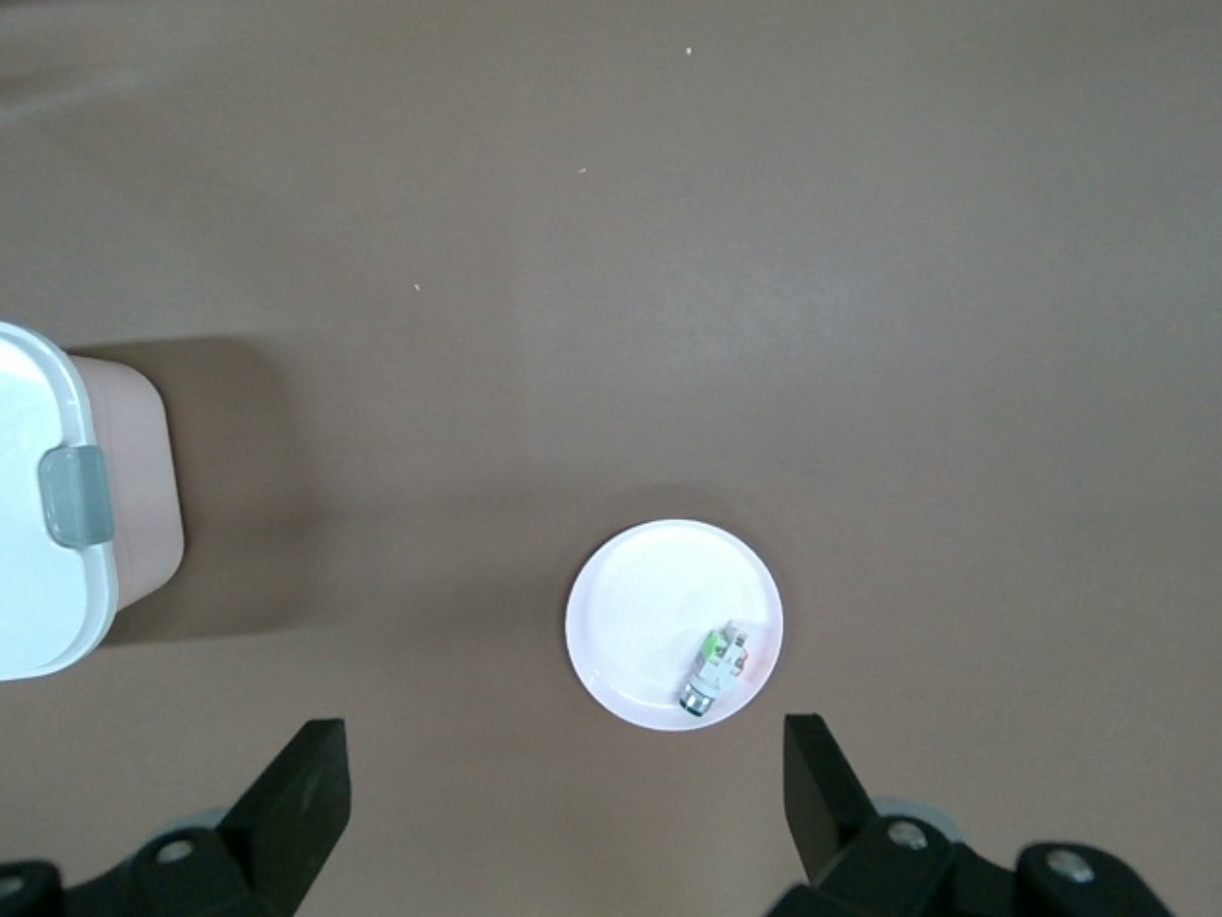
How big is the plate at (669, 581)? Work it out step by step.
Real size ~ 18.4 cm
Edges: (566, 625), (781, 625)
Apparent size = 781 - 566 = 215 px
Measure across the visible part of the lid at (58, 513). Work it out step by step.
Real size ~ 21.5 cm
Edges: (58, 348), (58, 669)
Apparent size = 669 - 348 = 321 px
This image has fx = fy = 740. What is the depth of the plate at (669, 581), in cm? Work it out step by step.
Distance = focal length * real size / apparent size = 740 * 18.4 / 215 = 63.3 cm
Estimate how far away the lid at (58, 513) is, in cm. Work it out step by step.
Distance = focal length * real size / apparent size = 740 * 21.5 / 321 = 49.6 cm
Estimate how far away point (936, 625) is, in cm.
64.3
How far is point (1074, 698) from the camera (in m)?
0.650
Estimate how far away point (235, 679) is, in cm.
64.9
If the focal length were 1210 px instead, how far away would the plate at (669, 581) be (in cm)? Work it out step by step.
Distance = focal length * real size / apparent size = 1210 * 18.4 / 215 = 103.6 cm
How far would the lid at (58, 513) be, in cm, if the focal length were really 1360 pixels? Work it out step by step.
Distance = focal length * real size / apparent size = 1360 * 21.5 / 321 = 91.1 cm
